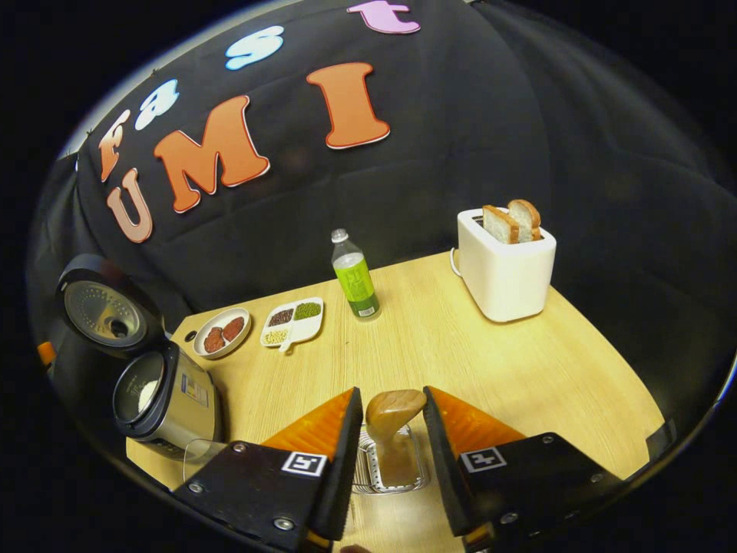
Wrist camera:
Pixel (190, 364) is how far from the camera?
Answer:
0.324 metres
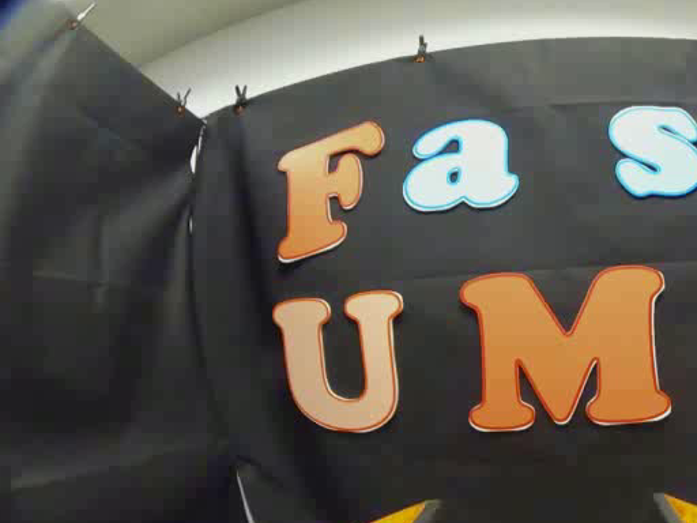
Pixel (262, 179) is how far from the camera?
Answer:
1.136 metres
